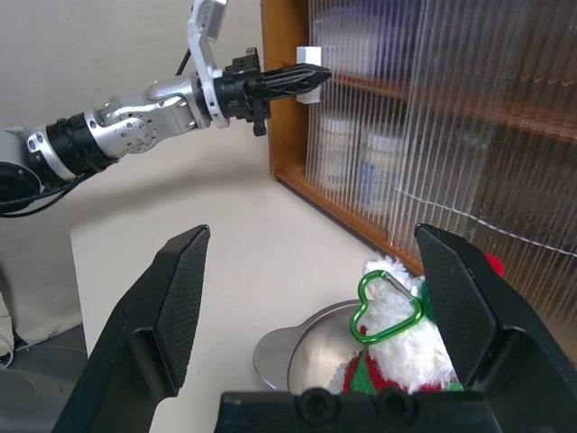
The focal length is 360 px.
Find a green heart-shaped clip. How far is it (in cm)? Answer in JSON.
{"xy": [367, 340], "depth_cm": 19.6}
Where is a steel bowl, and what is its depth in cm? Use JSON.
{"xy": [299, 358], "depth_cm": 25.2}
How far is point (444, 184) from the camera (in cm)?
28.2
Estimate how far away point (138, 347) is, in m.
0.067
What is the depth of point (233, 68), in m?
0.357
